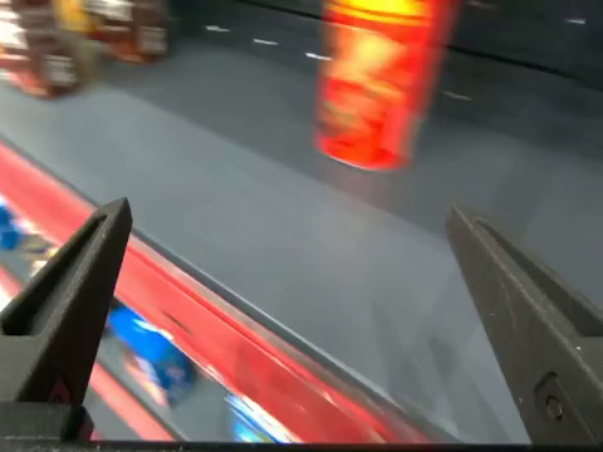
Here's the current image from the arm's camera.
<question>Distance from camera to the grey shelf at (239,214): does it exceed 20 centimeters?</question>
<answer>Yes.</answer>
<question>Distance from camera to the spot at pixel (383,141): does it exceed 20 centimeters?</question>
<answer>Yes.</answer>
<question>Distance from camera to the spot at pixel (412,151): does it exceed 60 centimeters?</question>
<answer>No.</answer>
<question>Distance from camera to the spot at pixel (427,94): does it exceed 20 centimeters?</question>
<answer>Yes.</answer>
